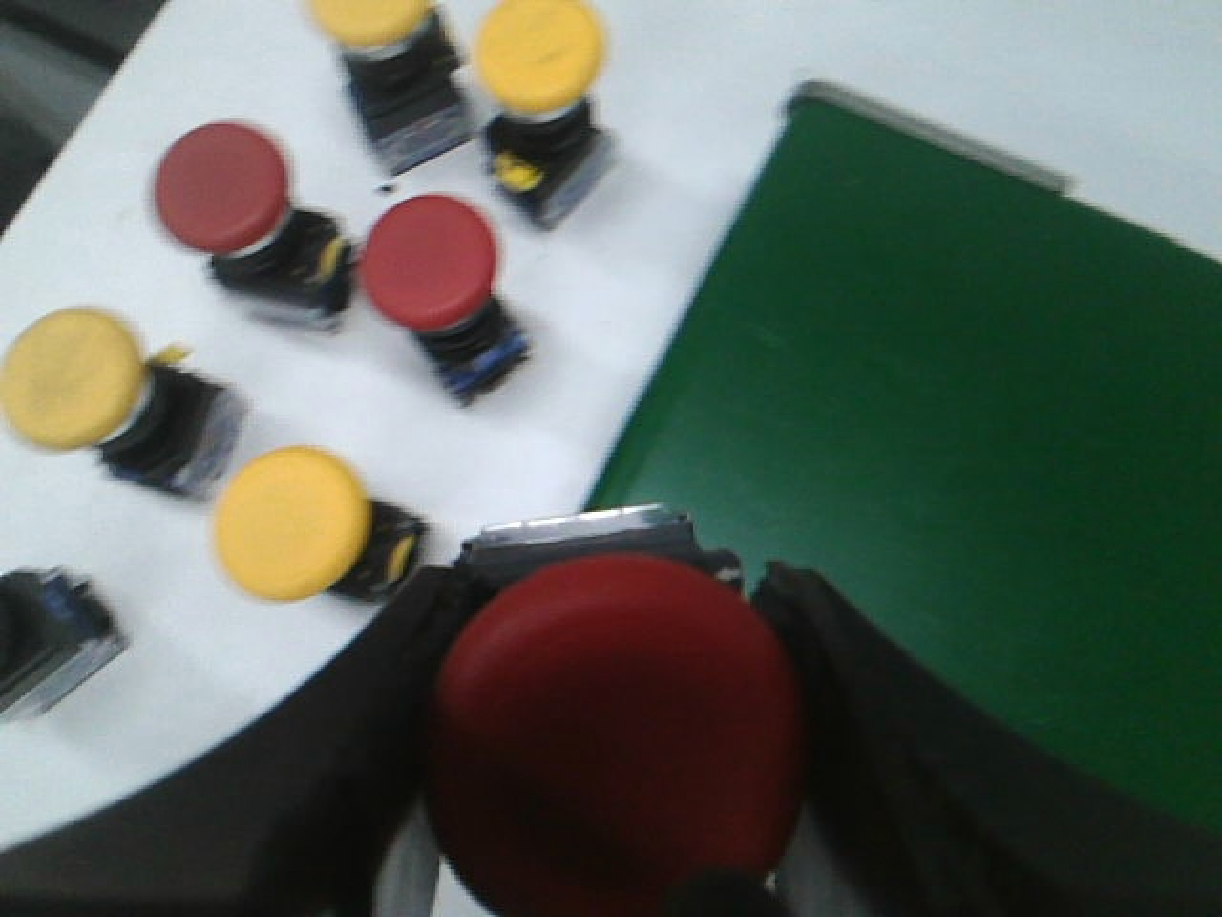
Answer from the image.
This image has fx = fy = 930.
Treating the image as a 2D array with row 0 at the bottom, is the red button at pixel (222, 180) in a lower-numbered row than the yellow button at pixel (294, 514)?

No.

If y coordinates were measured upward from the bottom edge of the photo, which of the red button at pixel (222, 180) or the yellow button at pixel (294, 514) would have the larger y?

The red button.

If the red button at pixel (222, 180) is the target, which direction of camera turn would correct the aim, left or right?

Left.

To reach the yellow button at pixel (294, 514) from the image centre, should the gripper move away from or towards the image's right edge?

Away from.

